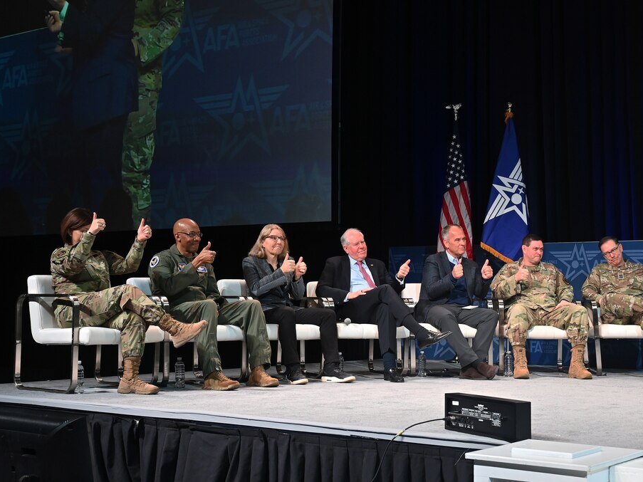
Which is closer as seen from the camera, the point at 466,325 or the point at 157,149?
the point at 466,325

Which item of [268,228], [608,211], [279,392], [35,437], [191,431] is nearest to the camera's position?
[35,437]

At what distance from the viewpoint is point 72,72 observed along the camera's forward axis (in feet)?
24.3

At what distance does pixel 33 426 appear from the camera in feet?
8.67

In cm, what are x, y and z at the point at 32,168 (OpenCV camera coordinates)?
(-269, -68, 761)

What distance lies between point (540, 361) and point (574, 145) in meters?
1.90

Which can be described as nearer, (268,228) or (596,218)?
(268,228)

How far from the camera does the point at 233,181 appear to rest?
6752 mm

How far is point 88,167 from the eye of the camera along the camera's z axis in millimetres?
7277

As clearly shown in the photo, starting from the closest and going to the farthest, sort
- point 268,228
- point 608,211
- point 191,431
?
point 191,431 → point 268,228 → point 608,211

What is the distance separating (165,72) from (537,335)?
3870 mm

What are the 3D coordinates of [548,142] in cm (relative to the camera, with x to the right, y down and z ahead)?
(200, -86, 710)

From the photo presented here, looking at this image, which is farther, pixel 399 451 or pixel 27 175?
pixel 27 175

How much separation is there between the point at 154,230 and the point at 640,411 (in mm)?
4557

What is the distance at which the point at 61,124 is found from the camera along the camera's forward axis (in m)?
7.46

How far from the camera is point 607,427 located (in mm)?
3059

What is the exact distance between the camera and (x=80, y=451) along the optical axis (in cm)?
260

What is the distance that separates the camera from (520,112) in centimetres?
730

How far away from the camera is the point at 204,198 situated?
22.5 feet

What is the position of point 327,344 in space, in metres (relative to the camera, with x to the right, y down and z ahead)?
(0.04, 0.66, 5.16)

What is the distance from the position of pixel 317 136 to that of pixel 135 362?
110 inches

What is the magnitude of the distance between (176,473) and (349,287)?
2.56 meters

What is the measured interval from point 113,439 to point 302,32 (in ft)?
13.4
